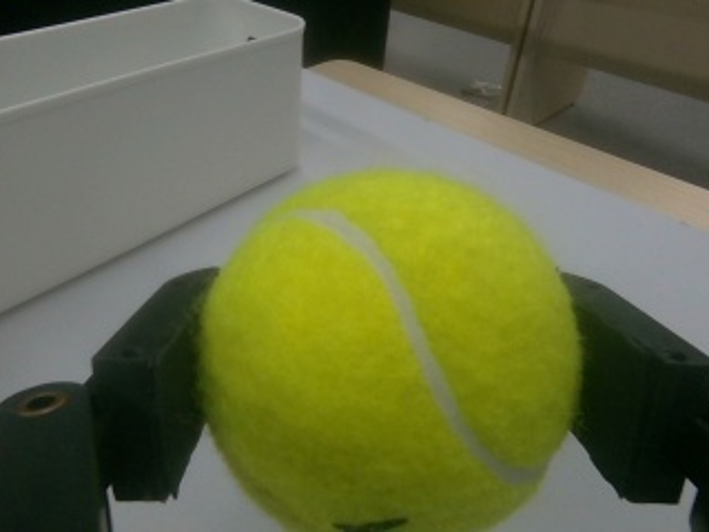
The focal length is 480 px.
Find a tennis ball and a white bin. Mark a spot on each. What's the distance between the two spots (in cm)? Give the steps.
Tennis ball: pixel (391, 364), depth ~ 6.5 cm
White bin: pixel (67, 136), depth ~ 21.0 cm
Difference in the image plane ~ 14.3 cm
Depth difference = 21.0 - 6.5 = 14.5 cm
Distance = sqrt(difference in the image plane**2 + depth difference**2) = sqrt(14.3**2 + 14.5**2) = 20.4 cm
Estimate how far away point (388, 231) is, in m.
0.070
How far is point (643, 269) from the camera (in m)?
0.267
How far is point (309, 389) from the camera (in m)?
0.066
